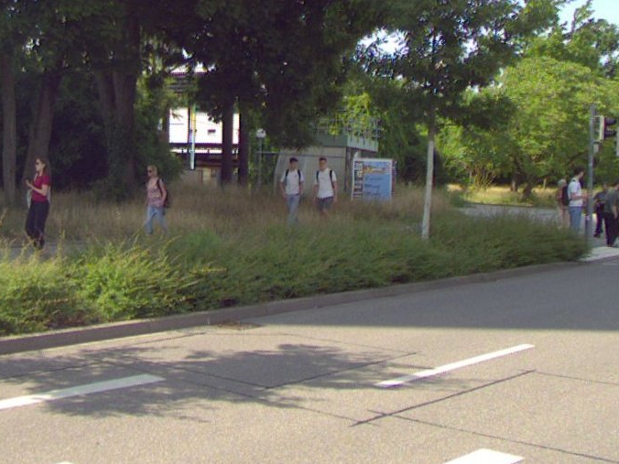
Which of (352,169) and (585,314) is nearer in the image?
(585,314)

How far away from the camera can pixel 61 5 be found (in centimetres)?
1574

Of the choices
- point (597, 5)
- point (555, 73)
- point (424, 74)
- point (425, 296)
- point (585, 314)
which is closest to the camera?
point (585, 314)

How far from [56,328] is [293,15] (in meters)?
14.3

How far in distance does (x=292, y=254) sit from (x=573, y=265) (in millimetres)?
8724

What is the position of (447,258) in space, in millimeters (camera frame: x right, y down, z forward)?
(2166, 409, 15619)

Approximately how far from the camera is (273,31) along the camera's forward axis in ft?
66.3

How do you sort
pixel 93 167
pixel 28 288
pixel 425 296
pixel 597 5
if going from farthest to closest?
pixel 597 5, pixel 93 167, pixel 425 296, pixel 28 288

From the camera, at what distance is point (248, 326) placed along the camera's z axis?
1013 cm

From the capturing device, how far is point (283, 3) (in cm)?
2115

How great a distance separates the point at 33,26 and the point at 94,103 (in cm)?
1476

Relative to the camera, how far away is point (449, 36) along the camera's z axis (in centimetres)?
1607

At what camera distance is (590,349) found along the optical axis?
368 inches

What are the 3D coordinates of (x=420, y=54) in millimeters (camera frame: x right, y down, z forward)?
(1726, -2765, 15200)

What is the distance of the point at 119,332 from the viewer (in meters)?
9.16

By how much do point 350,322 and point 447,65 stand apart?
23.2 feet

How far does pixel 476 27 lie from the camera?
16890 millimetres

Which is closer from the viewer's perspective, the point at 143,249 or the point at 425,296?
the point at 143,249

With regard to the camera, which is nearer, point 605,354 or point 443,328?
point 605,354

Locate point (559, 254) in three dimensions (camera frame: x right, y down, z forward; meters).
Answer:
(4.74, 0.41, 19.13)

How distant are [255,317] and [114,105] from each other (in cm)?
1714

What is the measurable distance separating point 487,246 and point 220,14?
23.4 ft

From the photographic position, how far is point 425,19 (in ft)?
51.7
